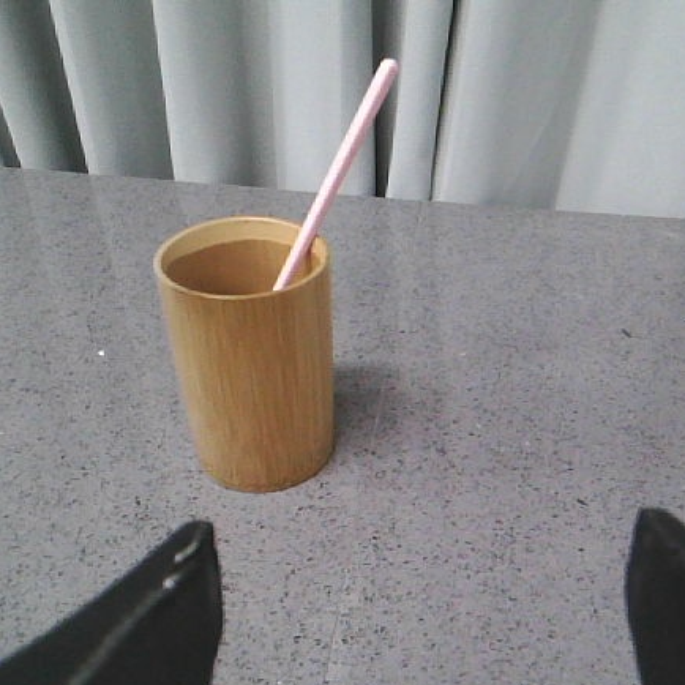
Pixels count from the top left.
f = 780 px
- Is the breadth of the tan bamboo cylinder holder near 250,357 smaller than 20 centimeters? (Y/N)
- Y
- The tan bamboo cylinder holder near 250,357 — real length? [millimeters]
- 146 millimeters
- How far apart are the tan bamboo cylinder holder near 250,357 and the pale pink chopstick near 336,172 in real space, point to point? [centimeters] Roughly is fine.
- 10 centimeters
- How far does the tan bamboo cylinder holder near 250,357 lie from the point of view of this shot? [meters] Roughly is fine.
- 0.37 meters
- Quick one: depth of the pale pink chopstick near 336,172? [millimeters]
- 384 millimeters
